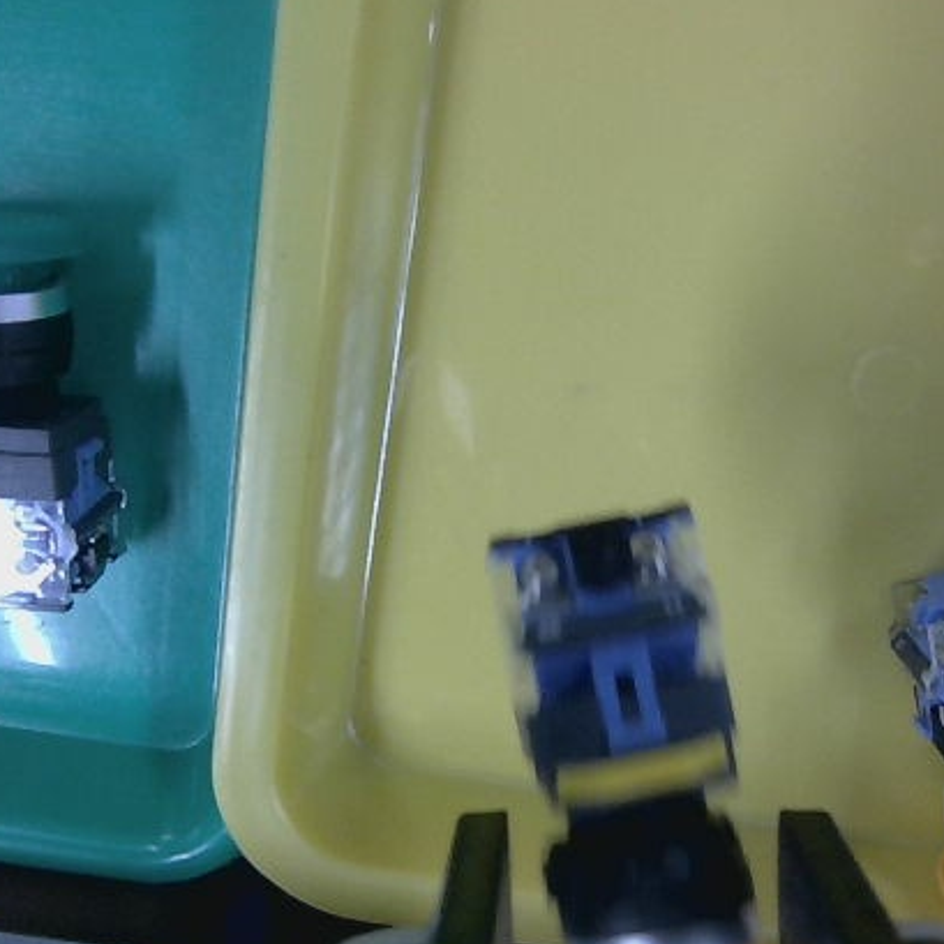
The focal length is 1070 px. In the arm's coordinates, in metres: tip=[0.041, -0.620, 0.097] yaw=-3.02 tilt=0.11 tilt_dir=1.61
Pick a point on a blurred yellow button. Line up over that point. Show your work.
Blurred yellow button: pixel (615, 686)
Spot straight below the gripper: (642, 875)
Offset right in the picture ≈ -0.004 m
Offset up in the picture ≈ 0.029 m
Picture right, in the arm's axes = (cos(yaw), sin(yaw)) = (cos(-3.02), sin(-3.02)) = (-0.993, -0.121)
Picture up, in the arm's axes = (-sin(yaw), cos(yaw)) = (0.121, -0.993)
Move = offset right × picture right + offset up × picture up = -0.004 × (-0.993, -0.121) + 0.029 × (0.121, -0.993) = (0.007, -0.028) m
New position = tip + move = (0.041, -0.620) + (0.007, -0.028) = (0.048, -0.648) m
Length of the move = √(0.007² + (-0.028)²) = 0.029 m
Lined up to begin with (within 0.02 m)? 0.029 ≥ 0.02, so no
